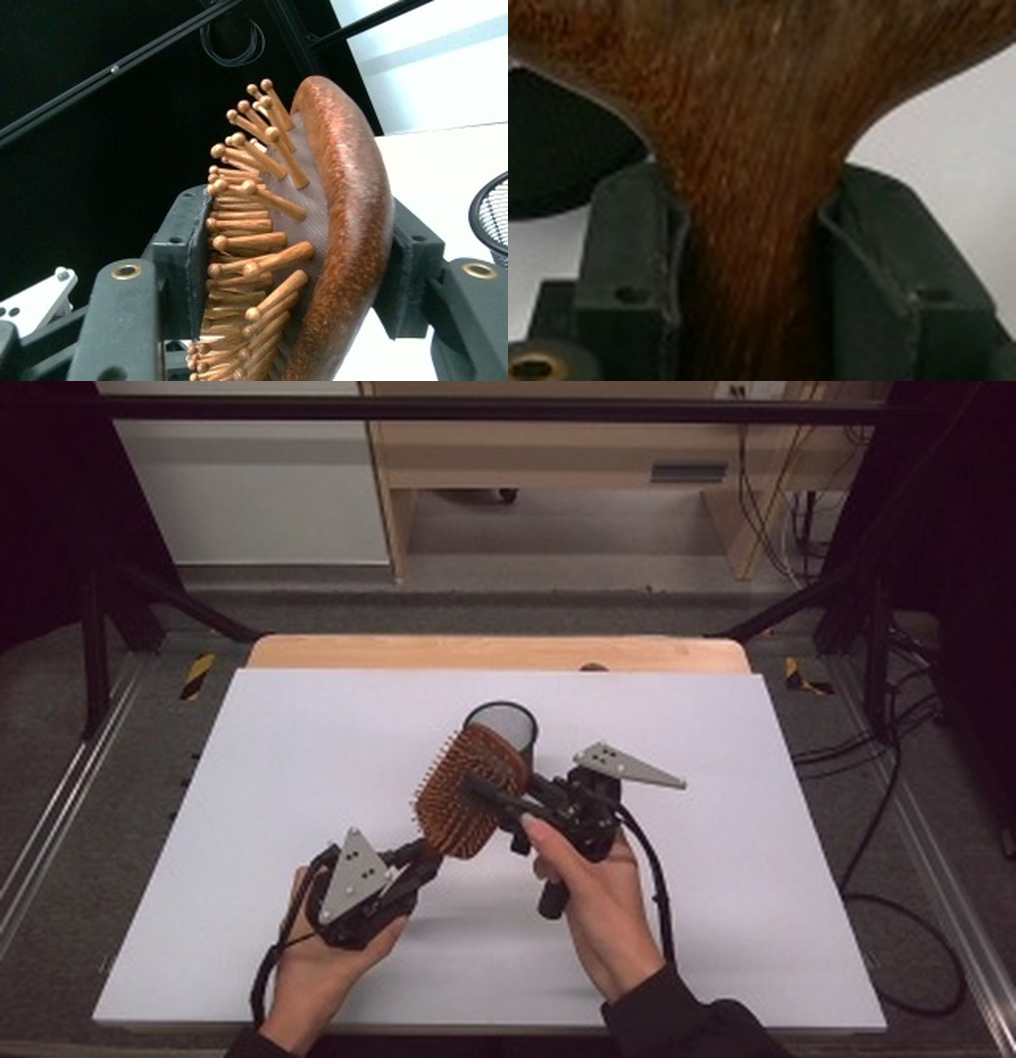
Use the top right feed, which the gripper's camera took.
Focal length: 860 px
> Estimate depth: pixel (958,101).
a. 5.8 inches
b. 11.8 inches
b.
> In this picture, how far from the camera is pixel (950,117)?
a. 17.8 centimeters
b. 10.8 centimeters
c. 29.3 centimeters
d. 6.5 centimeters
c.
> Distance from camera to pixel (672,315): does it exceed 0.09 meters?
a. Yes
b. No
b.
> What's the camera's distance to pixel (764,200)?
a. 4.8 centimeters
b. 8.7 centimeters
b.
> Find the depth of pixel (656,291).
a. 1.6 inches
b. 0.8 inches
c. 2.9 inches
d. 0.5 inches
c.
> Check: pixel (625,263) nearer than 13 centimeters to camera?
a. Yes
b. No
a.
